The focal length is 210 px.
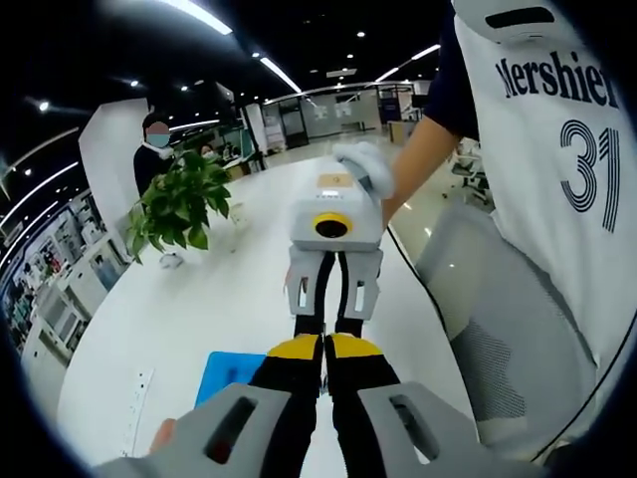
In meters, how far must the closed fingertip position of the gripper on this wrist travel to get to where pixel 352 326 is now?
0.05

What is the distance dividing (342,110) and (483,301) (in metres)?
6.44

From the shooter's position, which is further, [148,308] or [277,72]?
[277,72]

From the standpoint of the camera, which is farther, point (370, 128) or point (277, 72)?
point (370, 128)

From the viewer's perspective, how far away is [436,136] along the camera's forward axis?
10.52 inches

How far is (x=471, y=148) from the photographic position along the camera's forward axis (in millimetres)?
1611

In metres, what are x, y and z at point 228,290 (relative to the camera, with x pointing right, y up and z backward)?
(-0.230, -0.125, -0.467)

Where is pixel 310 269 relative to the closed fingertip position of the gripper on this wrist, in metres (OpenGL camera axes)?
(-0.014, 0.032, -0.068)

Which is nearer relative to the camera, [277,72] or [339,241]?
[339,241]

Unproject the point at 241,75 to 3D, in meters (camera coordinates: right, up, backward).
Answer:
(-1.834, 3.729, -3.410)

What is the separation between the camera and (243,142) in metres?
1.50

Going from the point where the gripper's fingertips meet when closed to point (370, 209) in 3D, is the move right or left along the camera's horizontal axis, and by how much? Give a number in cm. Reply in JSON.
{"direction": "right", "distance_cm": 3.0}

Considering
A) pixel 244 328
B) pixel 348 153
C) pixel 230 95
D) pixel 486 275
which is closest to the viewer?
pixel 348 153

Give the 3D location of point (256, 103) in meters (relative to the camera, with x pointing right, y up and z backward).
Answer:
(-1.988, 4.117, -5.141)

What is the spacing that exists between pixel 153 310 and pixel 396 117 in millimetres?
6532

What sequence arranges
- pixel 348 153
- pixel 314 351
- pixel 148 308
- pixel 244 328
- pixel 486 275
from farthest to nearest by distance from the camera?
1. pixel 148 308
2. pixel 244 328
3. pixel 486 275
4. pixel 348 153
5. pixel 314 351

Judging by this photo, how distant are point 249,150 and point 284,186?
2.592ft

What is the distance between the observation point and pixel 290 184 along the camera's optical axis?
3.592ft

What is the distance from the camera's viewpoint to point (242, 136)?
1.48m

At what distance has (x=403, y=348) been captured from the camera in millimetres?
273

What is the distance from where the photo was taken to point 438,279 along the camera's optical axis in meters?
0.36

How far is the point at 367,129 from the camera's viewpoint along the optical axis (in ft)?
18.33

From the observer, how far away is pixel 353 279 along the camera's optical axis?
0.17m

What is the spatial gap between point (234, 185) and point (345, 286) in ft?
4.83

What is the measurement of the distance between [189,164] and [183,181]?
0.06m

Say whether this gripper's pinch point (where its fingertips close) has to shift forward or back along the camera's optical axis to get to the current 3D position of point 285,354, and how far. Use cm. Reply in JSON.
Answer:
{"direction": "back", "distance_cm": 3.1}

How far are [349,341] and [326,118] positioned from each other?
256.97 inches
